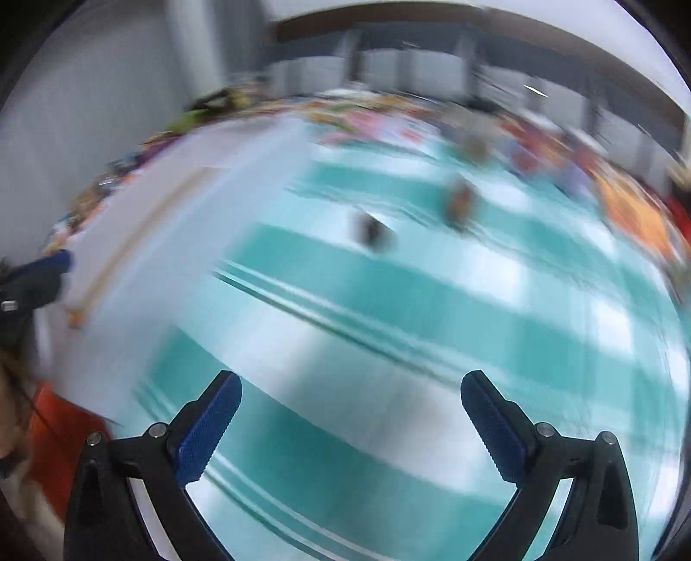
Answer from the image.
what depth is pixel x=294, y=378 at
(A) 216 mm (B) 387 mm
A
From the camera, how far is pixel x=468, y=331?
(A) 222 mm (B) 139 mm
A
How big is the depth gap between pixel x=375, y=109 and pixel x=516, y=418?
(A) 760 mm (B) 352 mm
A
